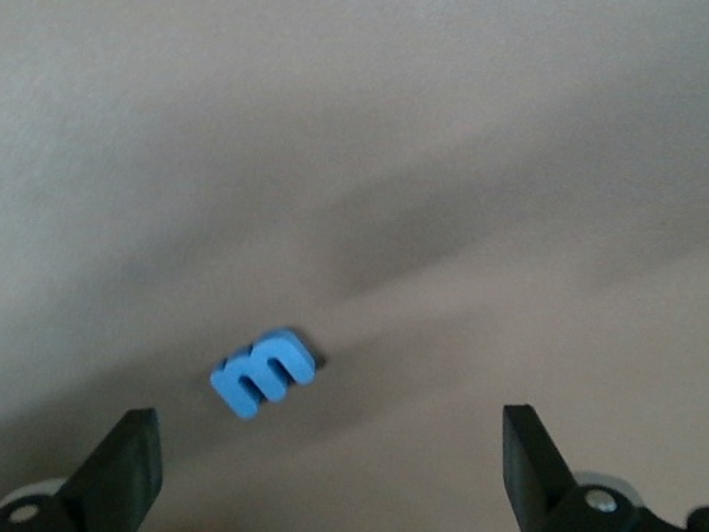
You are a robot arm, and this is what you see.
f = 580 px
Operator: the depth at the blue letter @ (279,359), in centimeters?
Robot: 22.1
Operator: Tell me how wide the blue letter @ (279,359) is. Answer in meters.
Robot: 0.025
